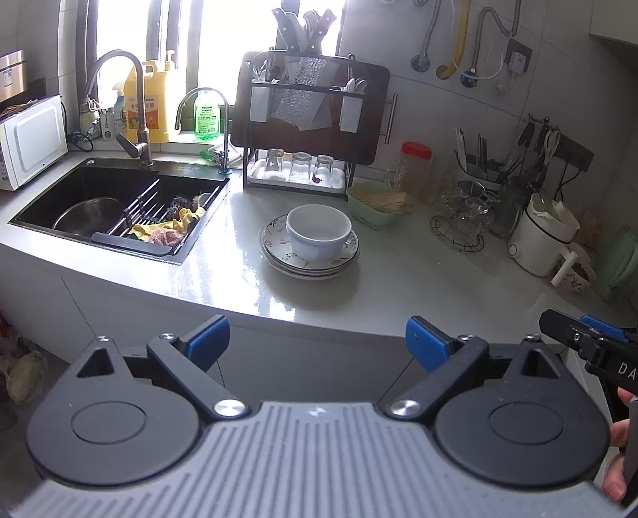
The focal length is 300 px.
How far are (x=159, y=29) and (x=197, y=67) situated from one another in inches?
9.94

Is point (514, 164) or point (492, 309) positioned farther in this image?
point (514, 164)

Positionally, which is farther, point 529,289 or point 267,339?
point 529,289

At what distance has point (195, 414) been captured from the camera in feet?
0.177

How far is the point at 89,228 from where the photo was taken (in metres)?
0.827

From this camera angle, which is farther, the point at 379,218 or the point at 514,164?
the point at 514,164

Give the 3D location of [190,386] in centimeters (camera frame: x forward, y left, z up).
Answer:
(6.6, 3.3, -3.5)

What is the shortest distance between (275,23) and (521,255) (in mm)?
889

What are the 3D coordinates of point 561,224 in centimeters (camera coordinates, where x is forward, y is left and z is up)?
(57.9, -62.5, 6.5)

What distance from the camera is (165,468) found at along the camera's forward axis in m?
0.037

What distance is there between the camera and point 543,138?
26.75 inches

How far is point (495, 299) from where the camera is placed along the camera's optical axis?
0.598 metres

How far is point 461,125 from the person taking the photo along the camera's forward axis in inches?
31.75

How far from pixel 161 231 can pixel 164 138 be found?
1.540ft

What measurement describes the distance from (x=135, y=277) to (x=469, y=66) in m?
1.010

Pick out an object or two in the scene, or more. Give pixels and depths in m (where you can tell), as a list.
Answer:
- green basket (377, 203): 0.722 m
- dish rack (303, 120): 0.711 m
- red-lidded jar (413, 167): 0.787 m
- black sink (116, 199): 0.888 m
- white bowl (318, 232)
- glass stand (463, 223)

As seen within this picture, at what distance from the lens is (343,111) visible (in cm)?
68.7

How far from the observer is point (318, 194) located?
82.9 cm
